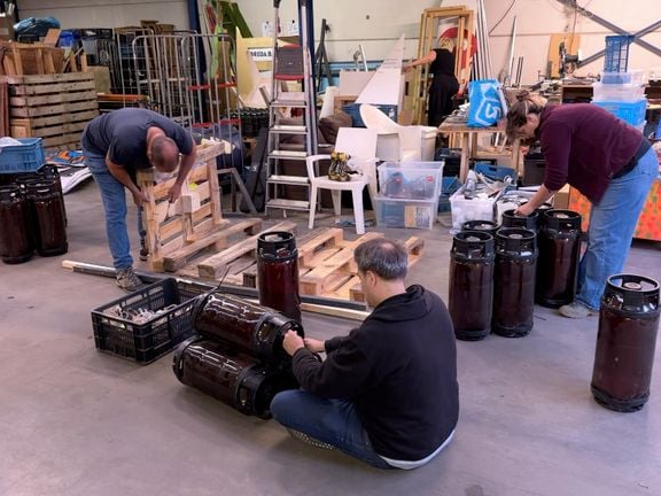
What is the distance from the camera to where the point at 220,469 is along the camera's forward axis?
2618mm

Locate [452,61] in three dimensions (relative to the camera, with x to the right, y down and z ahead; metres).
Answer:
(1.63, -2.49, 8.67)

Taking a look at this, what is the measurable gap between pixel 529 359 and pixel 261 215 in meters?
3.74

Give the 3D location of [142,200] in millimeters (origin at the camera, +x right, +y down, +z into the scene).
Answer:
(-1325, -336, 4580)

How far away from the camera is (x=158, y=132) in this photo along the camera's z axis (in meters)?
4.10

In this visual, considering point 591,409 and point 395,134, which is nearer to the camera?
point 591,409

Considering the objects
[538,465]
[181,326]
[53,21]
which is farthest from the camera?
[53,21]

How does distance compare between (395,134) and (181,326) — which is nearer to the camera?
(181,326)

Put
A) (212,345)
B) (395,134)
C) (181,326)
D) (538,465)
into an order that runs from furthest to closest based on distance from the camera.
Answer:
(395,134)
(181,326)
(212,345)
(538,465)

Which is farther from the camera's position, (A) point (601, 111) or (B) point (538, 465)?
(A) point (601, 111)

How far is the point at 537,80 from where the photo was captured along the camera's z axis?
9.48 meters

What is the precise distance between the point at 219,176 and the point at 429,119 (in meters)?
3.12

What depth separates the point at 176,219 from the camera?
16.7 feet

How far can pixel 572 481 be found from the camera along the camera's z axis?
247 centimetres

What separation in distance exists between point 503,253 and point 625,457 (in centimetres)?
131

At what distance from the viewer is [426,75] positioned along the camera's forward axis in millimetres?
9213

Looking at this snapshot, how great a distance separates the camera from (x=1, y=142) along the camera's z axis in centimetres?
610

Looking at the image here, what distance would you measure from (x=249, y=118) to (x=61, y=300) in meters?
4.55

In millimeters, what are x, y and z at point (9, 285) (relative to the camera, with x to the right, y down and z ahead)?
(-2351, 273, 4754)

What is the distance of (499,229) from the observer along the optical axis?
3797 mm

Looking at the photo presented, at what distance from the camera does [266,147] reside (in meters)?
6.65

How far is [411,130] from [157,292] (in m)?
3.79

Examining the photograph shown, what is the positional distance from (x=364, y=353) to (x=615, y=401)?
1.40m
